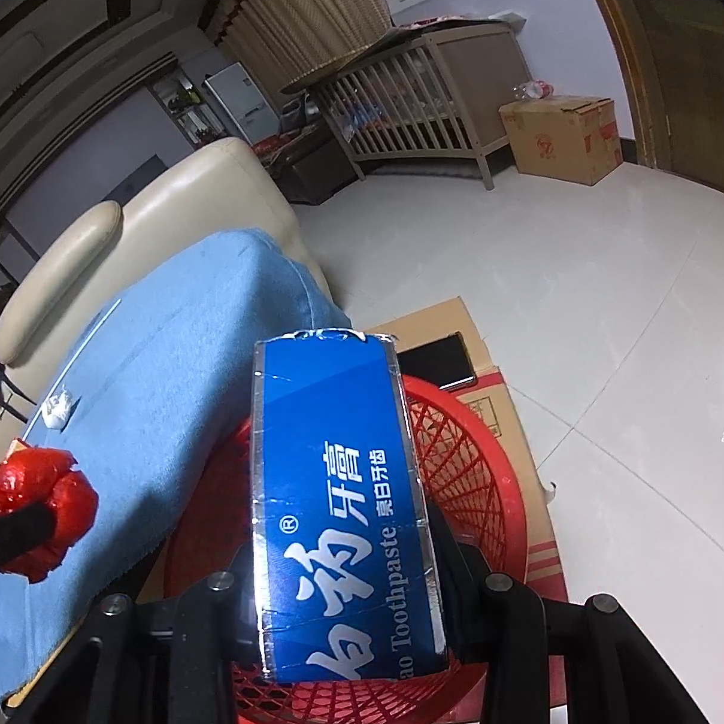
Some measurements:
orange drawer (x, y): not found
the blue toothpaste box z-depth: 0.086 m
basket pixel: [487, 471]
